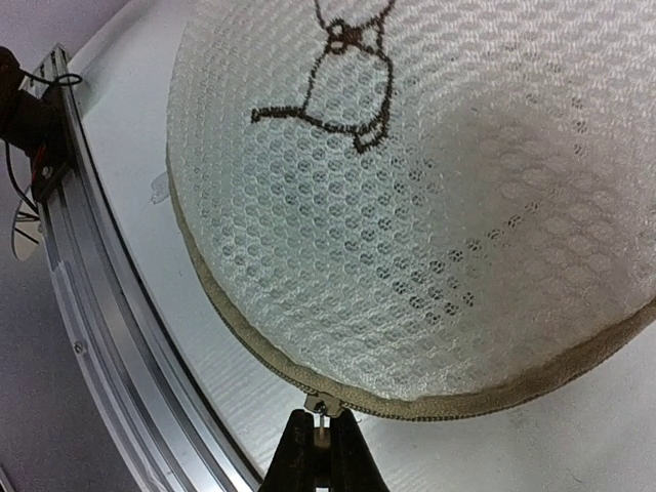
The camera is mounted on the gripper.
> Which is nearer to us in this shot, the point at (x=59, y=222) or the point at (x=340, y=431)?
The point at (x=340, y=431)
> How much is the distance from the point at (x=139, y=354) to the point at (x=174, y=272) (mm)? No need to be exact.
Roughly 65 mm
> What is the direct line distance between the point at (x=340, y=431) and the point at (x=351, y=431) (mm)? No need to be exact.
Roughly 3 mm
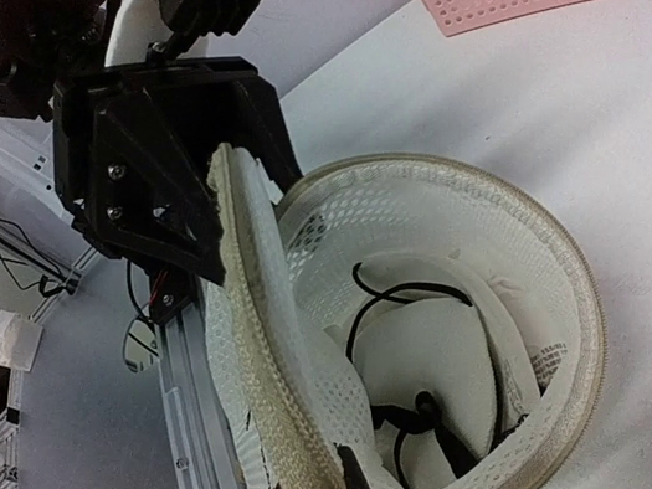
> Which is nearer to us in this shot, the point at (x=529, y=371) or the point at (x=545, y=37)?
The point at (x=529, y=371)
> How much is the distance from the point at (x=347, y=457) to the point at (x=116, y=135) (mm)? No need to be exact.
Roughly 125 mm
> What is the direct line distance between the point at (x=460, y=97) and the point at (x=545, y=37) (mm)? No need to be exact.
Roughly 133 mm
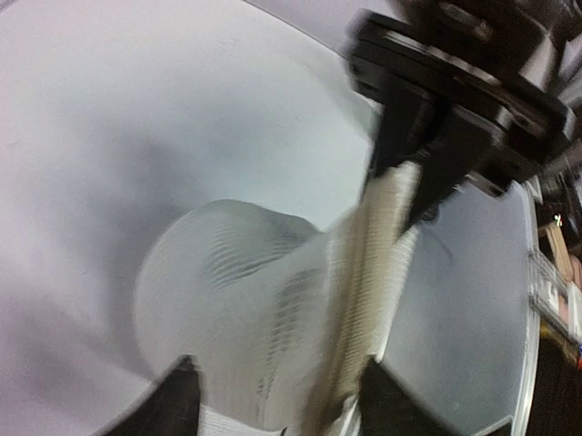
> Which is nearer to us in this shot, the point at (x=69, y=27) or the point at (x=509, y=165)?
The point at (x=509, y=165)
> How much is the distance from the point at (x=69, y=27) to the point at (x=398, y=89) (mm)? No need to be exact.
Roughly 505 mm
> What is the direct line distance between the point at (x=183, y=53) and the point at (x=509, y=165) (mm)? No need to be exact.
Roughly 440 mm
